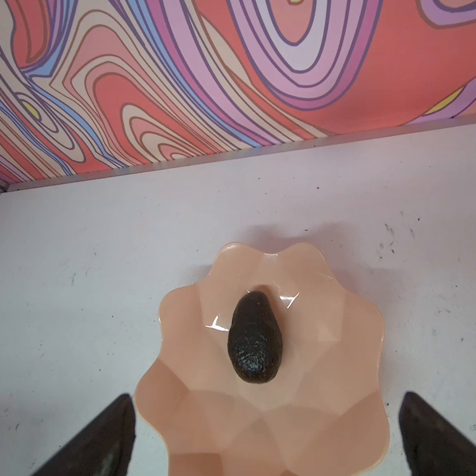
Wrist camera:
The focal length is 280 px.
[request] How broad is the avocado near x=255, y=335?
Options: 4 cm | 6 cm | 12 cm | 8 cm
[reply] 6 cm
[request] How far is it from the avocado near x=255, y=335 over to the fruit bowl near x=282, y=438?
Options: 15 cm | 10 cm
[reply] 10 cm
